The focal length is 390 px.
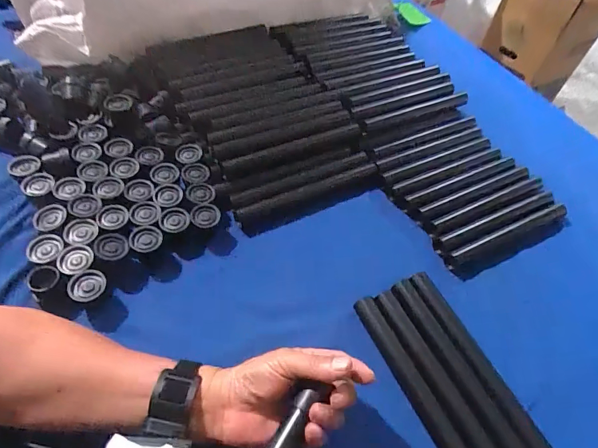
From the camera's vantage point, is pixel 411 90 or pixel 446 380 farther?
pixel 411 90

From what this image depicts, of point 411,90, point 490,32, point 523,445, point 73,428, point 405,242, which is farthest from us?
point 490,32

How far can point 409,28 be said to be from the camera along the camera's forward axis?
2.988 feet

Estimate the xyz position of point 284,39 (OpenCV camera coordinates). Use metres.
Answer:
(-0.027, -0.332, 0.706)

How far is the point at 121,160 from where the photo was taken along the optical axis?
507mm

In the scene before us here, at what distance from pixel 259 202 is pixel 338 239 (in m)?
0.116

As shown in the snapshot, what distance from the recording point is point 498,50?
1.873 metres

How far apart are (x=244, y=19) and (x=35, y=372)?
24.49 inches

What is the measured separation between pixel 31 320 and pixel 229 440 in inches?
7.97

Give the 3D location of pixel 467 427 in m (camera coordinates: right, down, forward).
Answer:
(0.168, 0.203, 0.394)

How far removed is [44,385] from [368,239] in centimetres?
38.3

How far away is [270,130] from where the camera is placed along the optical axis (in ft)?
1.865

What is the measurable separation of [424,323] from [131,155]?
419 mm

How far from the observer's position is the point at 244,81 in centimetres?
62.6

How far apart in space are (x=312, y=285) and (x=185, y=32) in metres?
0.456

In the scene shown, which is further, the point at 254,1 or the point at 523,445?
the point at 254,1

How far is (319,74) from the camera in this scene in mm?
684

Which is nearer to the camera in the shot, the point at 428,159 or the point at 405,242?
the point at 405,242

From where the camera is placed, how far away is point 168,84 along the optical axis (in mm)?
595

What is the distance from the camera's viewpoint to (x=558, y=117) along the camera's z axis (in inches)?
31.60

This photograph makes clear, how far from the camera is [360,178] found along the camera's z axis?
1.912ft

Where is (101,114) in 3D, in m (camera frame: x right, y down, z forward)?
(-0.269, -0.149, 0.535)

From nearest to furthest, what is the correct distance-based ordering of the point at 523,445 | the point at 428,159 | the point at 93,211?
the point at 523,445, the point at 93,211, the point at 428,159
